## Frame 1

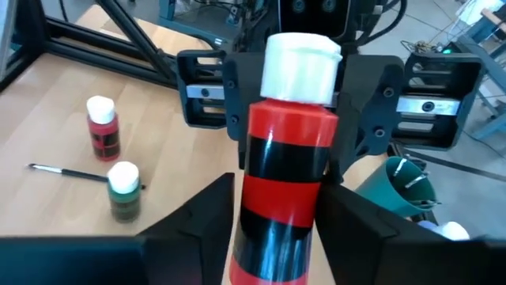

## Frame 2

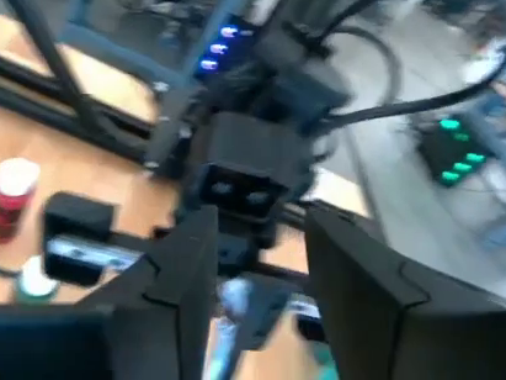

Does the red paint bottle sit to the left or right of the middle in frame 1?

left

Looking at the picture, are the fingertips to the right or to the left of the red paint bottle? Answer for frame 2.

right

